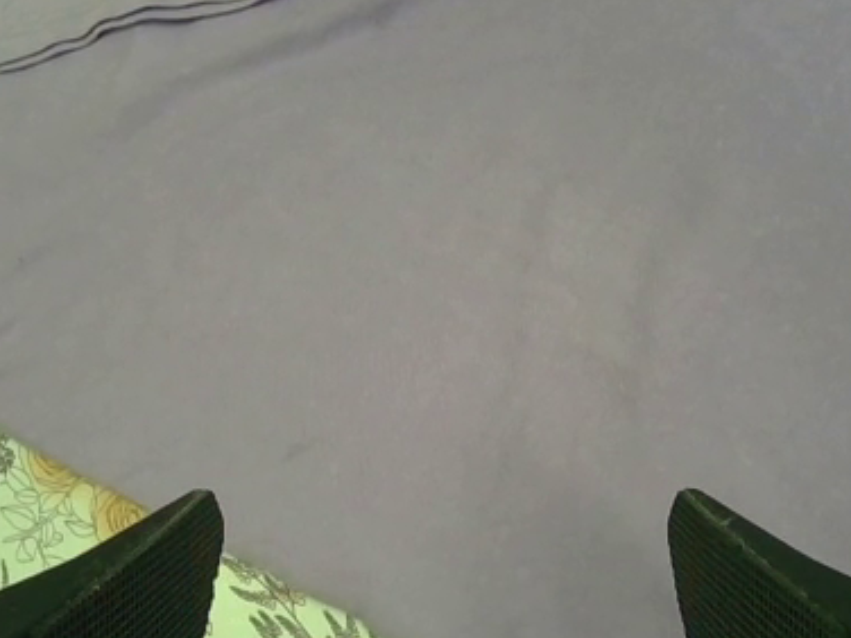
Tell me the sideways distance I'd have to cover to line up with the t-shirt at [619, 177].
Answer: right by 54 mm
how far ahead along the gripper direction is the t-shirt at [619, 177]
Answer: approximately 152 mm
